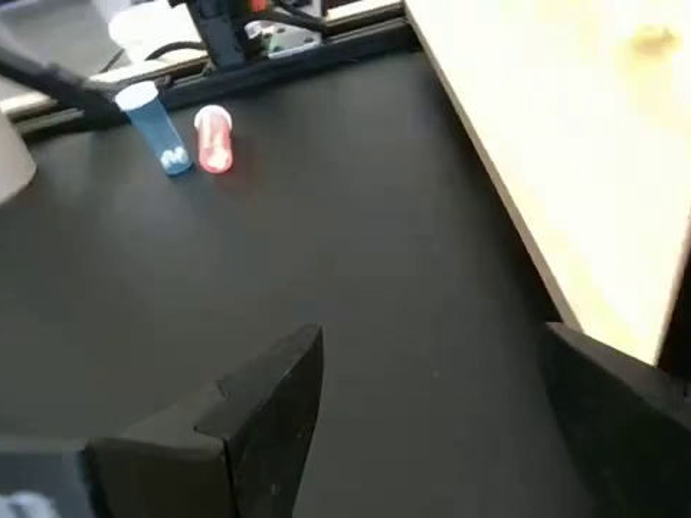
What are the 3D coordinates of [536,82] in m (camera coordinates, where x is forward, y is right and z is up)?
(0.240, 0.102, 0.095)

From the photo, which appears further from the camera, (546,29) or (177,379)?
(546,29)

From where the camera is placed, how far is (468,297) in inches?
8.11

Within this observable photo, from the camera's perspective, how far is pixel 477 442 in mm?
158

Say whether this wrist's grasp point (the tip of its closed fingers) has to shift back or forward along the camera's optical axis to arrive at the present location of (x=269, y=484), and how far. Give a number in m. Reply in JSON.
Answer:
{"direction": "back", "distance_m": 0.035}

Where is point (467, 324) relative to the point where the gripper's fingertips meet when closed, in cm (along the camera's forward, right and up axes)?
(8.8, 3.2, -0.9)

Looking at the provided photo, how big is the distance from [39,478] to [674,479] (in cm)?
7.3

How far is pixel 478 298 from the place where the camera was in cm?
20.4

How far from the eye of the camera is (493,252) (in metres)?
0.221

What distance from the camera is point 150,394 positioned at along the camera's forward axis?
215 mm

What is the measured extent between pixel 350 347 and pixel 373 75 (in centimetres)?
29.0

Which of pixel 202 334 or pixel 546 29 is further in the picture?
pixel 546 29

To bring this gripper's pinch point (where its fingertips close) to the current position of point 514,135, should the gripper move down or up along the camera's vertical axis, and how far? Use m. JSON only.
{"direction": "up", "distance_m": 0.077}

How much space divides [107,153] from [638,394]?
0.455m

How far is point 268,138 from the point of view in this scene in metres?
0.373

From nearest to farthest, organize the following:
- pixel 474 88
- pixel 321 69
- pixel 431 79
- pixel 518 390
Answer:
pixel 518 390, pixel 474 88, pixel 431 79, pixel 321 69

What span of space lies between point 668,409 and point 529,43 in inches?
10.64

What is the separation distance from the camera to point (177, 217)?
321 mm

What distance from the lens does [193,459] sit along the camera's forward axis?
0.051 m

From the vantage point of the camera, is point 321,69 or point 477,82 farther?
point 321,69

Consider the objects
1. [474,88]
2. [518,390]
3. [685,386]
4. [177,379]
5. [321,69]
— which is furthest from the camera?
[321,69]

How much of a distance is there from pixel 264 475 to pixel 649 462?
0.057 m

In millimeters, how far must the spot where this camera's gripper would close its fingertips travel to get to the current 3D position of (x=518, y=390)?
81

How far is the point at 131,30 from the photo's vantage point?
6.478ft

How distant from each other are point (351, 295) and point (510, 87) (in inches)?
5.53

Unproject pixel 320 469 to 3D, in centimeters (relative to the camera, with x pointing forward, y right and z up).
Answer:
(16.8, -0.9, -7.6)

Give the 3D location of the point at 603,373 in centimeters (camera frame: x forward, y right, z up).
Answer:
(7.5, 4.4, -1.9)
